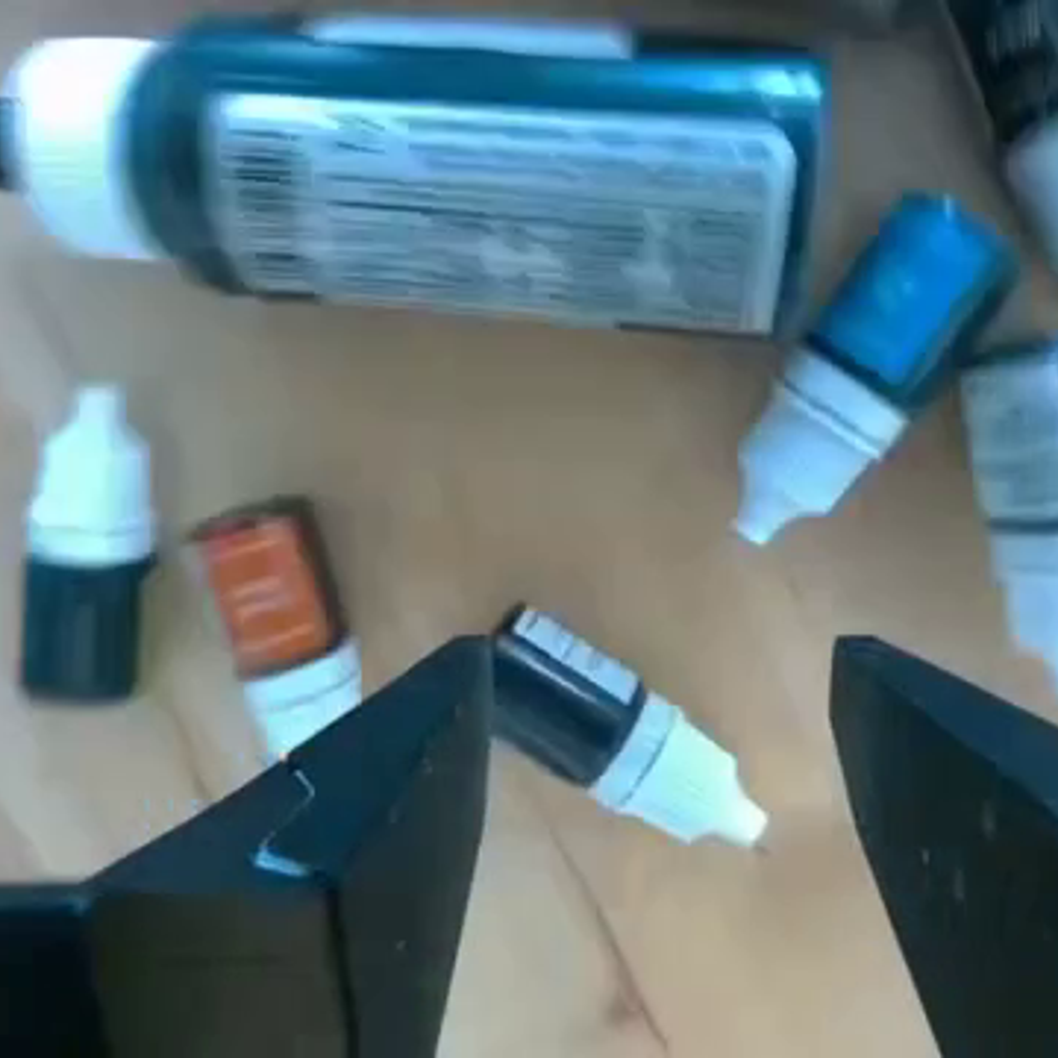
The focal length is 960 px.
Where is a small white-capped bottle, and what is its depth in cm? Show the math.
Pixel: (586, 721)
Edges: (590, 791), (655, 693)
Size in pixels = sqrt((655 - 590)**2 + (791 - 693)**2) = 118 px
Physical size ~ 1.7 cm
Depth = focal length * physical size / size in pixels = 960 * 1.7 / 118 = 13.8 cm
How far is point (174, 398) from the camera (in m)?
0.150
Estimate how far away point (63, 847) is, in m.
0.170
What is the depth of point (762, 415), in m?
0.129
